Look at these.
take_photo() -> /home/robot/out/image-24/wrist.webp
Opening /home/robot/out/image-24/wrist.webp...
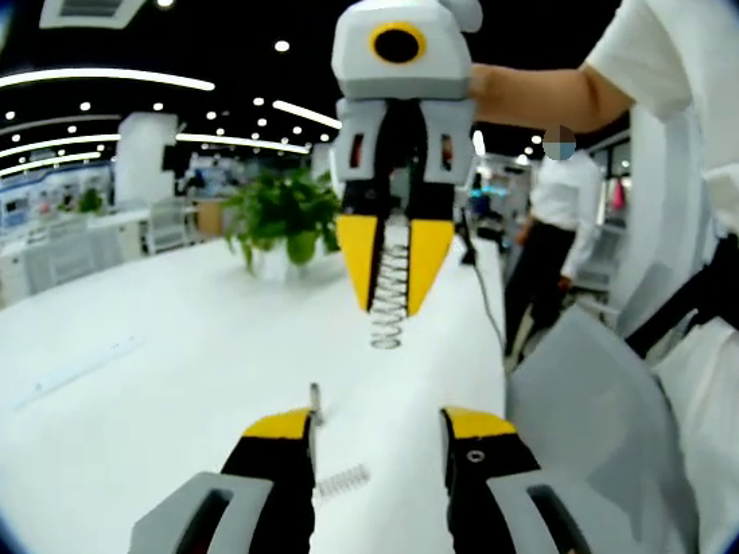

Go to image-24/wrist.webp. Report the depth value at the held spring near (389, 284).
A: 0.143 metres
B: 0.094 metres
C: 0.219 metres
A
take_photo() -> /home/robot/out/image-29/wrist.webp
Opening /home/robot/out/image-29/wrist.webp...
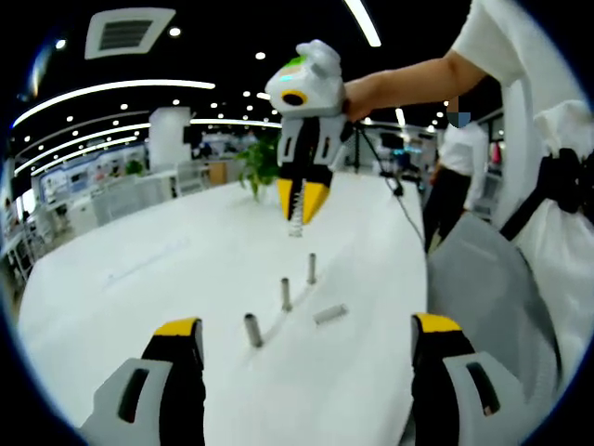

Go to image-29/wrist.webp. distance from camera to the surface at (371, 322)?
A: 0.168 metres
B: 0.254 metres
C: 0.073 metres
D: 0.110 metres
B
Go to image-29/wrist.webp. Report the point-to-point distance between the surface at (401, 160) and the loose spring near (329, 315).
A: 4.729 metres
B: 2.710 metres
A
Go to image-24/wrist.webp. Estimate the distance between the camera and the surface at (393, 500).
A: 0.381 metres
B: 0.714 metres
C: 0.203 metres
C
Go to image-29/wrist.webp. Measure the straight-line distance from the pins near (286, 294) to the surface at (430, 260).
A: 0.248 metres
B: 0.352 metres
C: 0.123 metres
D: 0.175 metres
B
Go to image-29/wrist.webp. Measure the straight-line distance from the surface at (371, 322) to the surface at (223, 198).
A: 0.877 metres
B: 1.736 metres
A
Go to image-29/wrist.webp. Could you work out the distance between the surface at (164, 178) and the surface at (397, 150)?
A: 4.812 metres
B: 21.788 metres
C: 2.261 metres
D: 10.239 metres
A
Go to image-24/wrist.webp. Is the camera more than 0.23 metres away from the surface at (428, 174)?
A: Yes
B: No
B
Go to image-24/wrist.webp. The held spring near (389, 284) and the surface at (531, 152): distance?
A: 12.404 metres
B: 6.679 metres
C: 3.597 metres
B
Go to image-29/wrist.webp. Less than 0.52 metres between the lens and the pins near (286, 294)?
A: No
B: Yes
B
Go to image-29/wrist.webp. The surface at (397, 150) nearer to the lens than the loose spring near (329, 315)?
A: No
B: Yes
A
